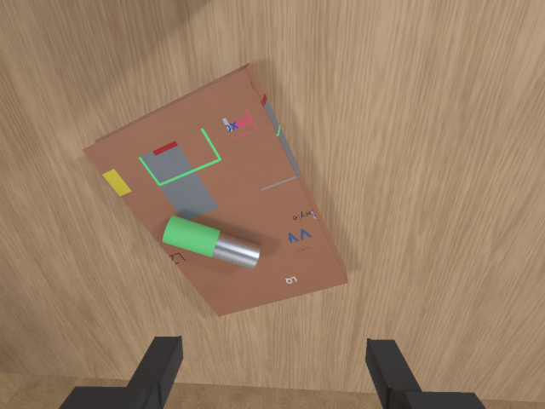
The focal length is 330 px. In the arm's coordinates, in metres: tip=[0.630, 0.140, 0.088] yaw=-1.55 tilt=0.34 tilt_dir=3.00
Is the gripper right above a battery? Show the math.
Battery: at (211, 242)
Where the gripper would land: (286, 170)
Gap right in the picture: about -0.053 m
Gap up in the picture: about -0.050 m
Picture right, in the arm's axes = (cos(yaw), sin(yaw)) = (cos(-1.55), sin(-1.55)) = (0.021, -1.000)
Picture up, in the arm's axes = (-sin(yaw), cos(yaw)) = (1.000, 0.021)
Move = gap right * picture right + gap up * picture up = -0.053 * (0.021, -1.000) + (-0.050) * (1.000, 0.021) = (-0.051, 0.052) m
Target = tip + move = (0.630, 0.140) + (-0.051, 0.052) = (0.579, 0.192) m
Length of the move = sqrt((-0.051)^2 + 0.052^2) = 0.073 m
Lined up (within 0.02 m)? 0.073 >= 0.02, so no
